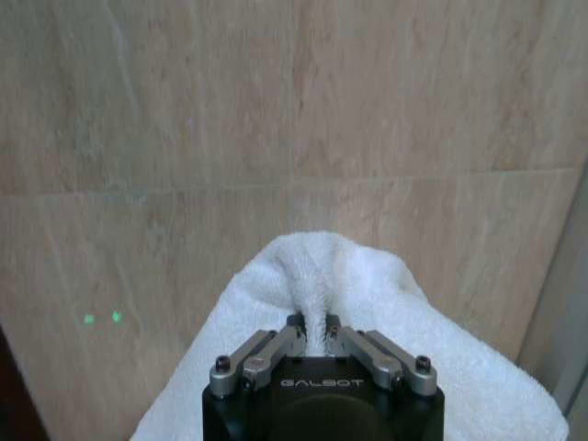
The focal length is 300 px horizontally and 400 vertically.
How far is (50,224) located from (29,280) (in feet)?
0.163

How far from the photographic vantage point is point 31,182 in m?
0.231

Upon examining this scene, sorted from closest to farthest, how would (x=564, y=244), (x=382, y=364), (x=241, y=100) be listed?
(x=382, y=364) < (x=241, y=100) < (x=564, y=244)

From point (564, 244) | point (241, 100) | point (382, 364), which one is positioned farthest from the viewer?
point (564, 244)

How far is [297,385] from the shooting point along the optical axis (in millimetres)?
129

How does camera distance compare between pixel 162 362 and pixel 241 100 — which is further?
pixel 162 362

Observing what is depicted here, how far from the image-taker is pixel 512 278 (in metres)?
0.310

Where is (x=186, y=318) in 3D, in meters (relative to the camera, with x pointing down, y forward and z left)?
(0.068, 0.289, 0.108)

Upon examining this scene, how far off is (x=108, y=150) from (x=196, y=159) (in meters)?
0.066

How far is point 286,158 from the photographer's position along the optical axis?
246mm

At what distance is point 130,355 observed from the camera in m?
0.297

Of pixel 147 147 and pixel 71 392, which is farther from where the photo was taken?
pixel 71 392

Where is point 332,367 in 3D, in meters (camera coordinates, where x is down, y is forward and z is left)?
(0.051, 0.140, -0.016)

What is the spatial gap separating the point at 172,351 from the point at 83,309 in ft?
0.280

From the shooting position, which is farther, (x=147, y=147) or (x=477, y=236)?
(x=477, y=236)

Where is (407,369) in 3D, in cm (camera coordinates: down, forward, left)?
(4.7, 12.9, -4.8)

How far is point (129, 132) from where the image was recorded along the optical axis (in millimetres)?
226

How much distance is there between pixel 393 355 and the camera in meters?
0.139

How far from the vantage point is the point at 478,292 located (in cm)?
31.3

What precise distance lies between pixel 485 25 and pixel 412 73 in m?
0.058

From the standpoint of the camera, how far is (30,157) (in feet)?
0.739

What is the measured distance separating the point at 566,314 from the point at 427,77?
0.232 meters

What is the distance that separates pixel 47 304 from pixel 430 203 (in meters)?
0.356
